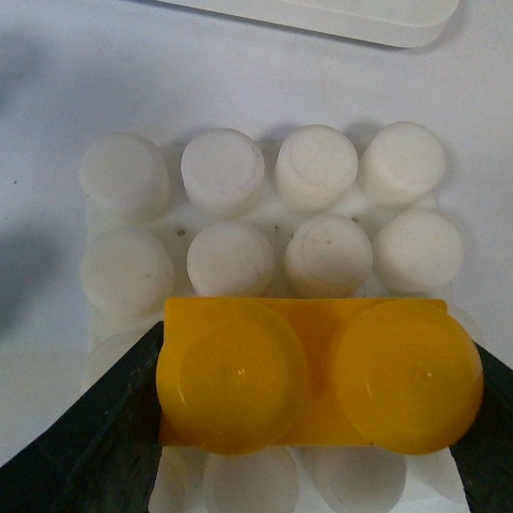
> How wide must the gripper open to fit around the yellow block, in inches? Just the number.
1
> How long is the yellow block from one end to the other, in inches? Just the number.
2
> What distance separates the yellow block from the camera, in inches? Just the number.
3
